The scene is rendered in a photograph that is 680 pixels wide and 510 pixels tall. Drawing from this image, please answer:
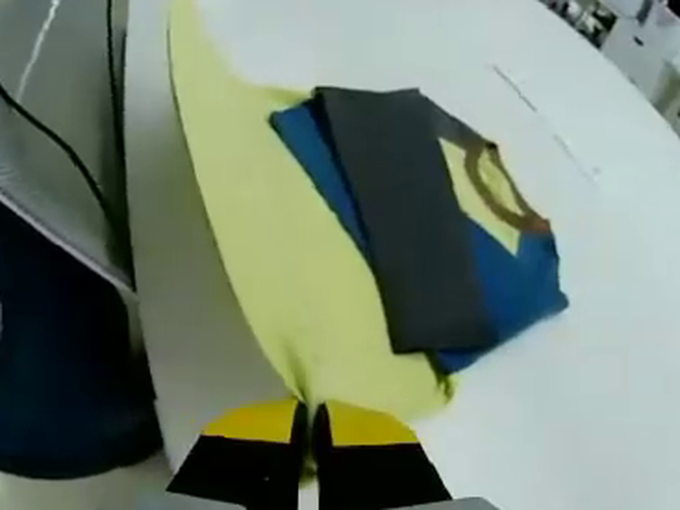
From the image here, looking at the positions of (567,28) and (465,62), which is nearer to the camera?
(465,62)

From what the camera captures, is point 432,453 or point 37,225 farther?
point 432,453

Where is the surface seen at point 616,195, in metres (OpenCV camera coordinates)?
(0.412, -0.075, 0.474)

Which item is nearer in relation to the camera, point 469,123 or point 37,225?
point 37,225

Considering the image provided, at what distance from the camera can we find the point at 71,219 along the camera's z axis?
0.232 metres

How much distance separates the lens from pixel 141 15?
457mm

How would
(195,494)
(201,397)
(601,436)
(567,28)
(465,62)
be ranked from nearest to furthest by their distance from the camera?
(195,494), (201,397), (601,436), (465,62), (567,28)

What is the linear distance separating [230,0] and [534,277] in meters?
0.586

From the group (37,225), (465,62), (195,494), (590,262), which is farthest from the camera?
(465,62)

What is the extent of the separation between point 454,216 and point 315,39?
1.065 feet

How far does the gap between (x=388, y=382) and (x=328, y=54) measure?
41.7 cm

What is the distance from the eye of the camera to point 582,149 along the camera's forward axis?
0.513 m

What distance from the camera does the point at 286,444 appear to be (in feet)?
0.286

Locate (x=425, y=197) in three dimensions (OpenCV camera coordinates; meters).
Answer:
(0.083, -0.054, 0.372)

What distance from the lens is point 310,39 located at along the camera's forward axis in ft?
1.606

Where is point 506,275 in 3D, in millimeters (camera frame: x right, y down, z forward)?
(156, 21, 344)

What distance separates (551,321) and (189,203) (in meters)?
0.349

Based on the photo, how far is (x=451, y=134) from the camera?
434 mm

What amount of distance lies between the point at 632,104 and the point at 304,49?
798 mm

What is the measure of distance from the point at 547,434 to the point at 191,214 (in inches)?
14.05

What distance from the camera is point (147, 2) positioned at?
482mm

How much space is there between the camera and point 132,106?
1.167 ft

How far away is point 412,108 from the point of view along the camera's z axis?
1.448 feet
